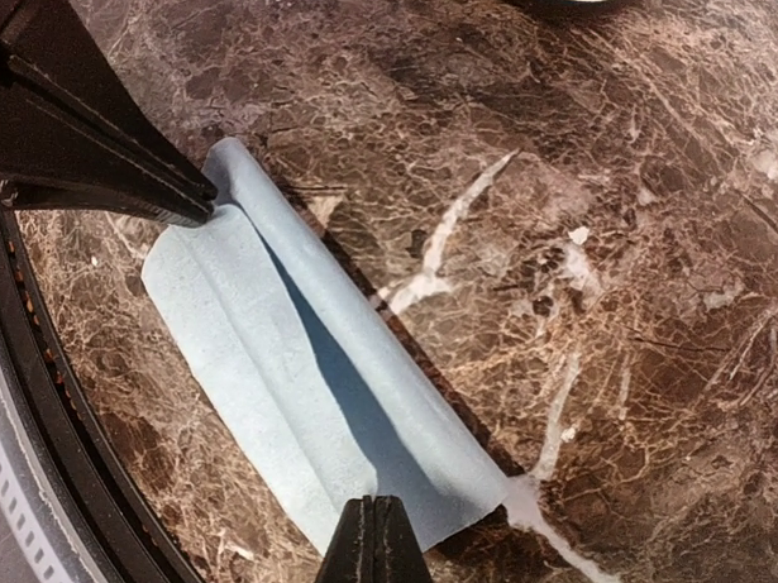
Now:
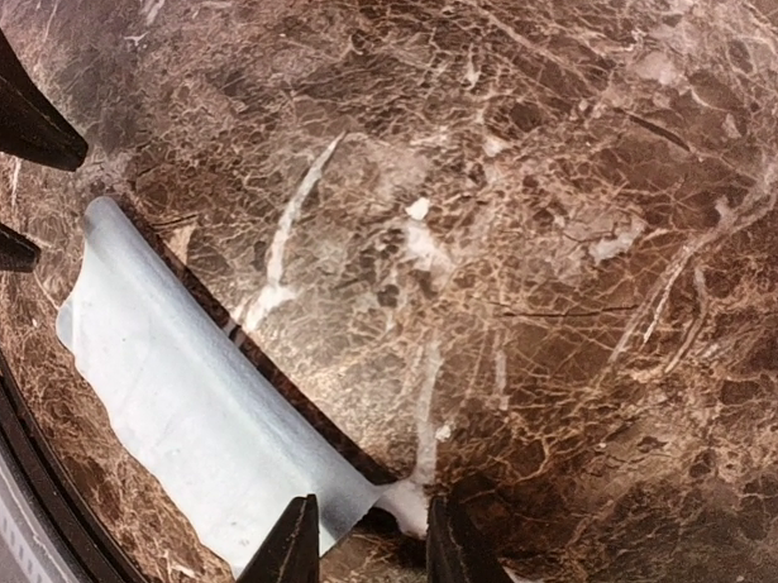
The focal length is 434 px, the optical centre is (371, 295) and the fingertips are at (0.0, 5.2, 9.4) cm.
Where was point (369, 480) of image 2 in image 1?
[503, 472]
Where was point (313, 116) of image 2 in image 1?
[488, 126]
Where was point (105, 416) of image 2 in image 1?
[178, 377]
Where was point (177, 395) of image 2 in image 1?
[302, 361]
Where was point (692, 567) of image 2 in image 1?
[730, 572]
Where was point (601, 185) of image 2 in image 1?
[718, 248]
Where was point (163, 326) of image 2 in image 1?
[306, 285]
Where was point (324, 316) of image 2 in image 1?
[478, 314]
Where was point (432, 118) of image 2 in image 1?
[598, 159]
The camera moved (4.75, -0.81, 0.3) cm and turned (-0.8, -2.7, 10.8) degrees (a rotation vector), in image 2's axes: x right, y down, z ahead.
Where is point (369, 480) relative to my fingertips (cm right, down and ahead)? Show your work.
Same point in image 1: (503, 472)
Lens distortion: noticeable, but triangulation still works here
Corrected for the turn = (503, 472) rotated by (0.8, 2.7, -10.8) degrees = (556, 438)
Shift in x = 556 - 369 = 187 px
Pixels from centre = 556 - 371 = 185 px
Depth = (focal length * move right - pixels from centre * move ahead) / shift = (434 * 4.75 - 185 * 0.3) / 187 = (2061.5 - 55.5) / 187 = 2006 / 187 = 10.7 cm
Right of the camera: about 0.0 cm
Down from the camera: about 4.9 cm
From the fingertips = (right, down, depth) - fingertips = (0.0, 4.9, 10.7) - (0.0, 5.2, 9.4) = (0.0, -0.3, 1.3) cm
Would closing now pinch that exact spot? maybe
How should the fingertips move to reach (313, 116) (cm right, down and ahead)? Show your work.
Same point in image 1: (488, 126)
Lens distortion: noticeable, but triangulation still works here
Corrected for the turn = (488, 126) rotated by (0.8, 2.7, -10.8) degrees = (476, 96)
Shift in x = 476 - 313 = 163 px
Pixels from centre = 476 - 371 = 105 px
Depth = (focal length * move right - pixels from centre * move ahead) / shift = (434 * 4.75 - 105 * 0.3) / 163 = (2061.5 - 31.5) / 163 = 2030 / 163 = 12.5 cm
Right of the camera: about -1.8 cm
Down from the camera: about -5.5 cm
From the fingertips = (right, down, depth) - fingertips = (-1.8, -5.5, 12.5) - (0.0, 5.2, 9.4) = (-1.8, -10.7, 3.1) cm
Would closing now pinch that exact spot? no
